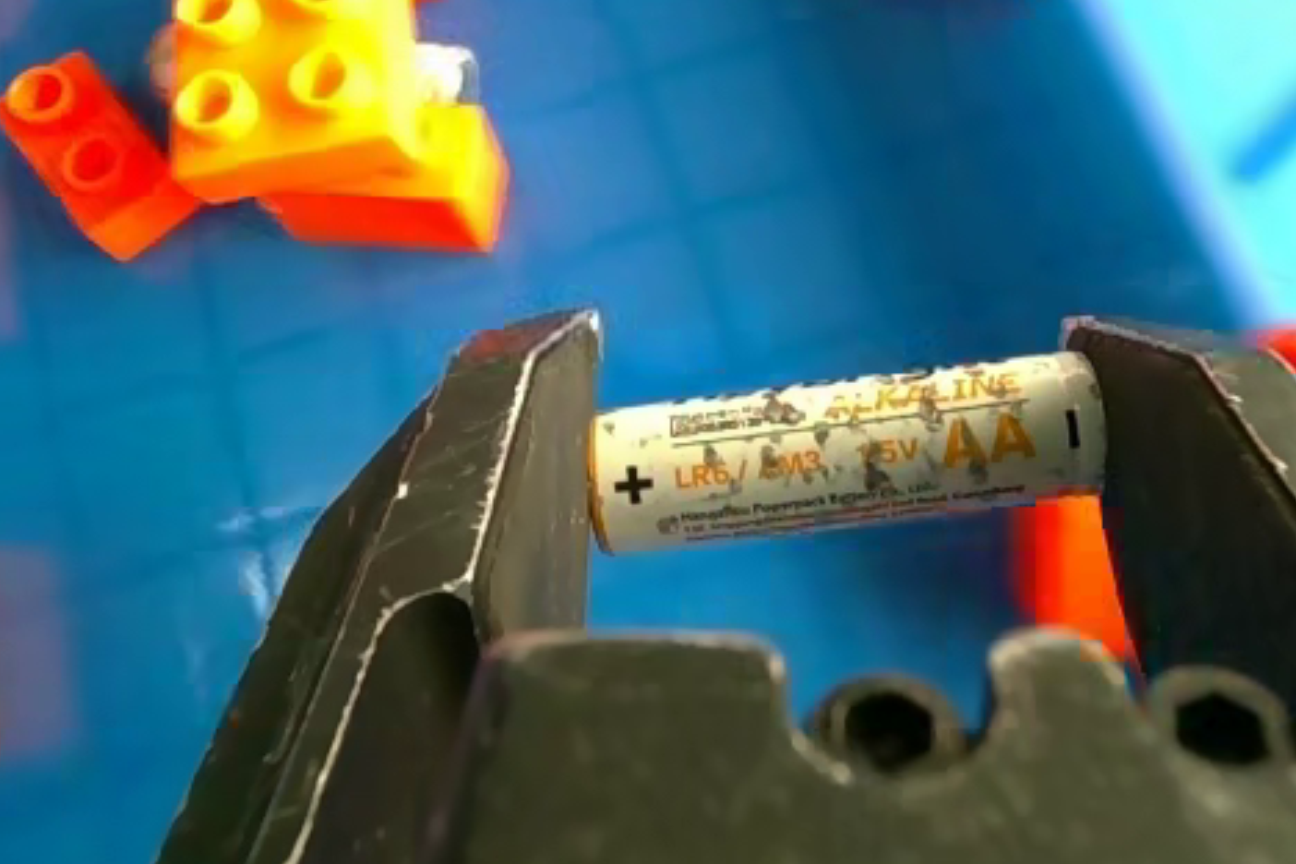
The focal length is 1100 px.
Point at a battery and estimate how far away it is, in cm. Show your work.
Position in the image: (995, 433)
Edge pixels: (837, 383), (854, 521)
Apparent size = sqrt((854 - 837)^2 + (521 - 383)^2) = 139 px
True size ≈ 1.3 cm
Distance from the camera = focal length * true size / apparent size = 1100 * 1.3 / 139 = 10.3 cm
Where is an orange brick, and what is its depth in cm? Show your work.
Position in the image: (59, 114)
Edge pixels: (28, 72), (157, 239)
Apparent size = sqrt((157 - 28)^2 + (239 - 72)^2) = 211 px
True size ≈ 3.2 cm
Distance from the camera = focal length * true size / apparent size = 1100 * 3.2 / 211 = 16.7 cm
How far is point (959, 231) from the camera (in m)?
0.164
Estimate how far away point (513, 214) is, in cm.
16.6
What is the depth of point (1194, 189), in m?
0.164
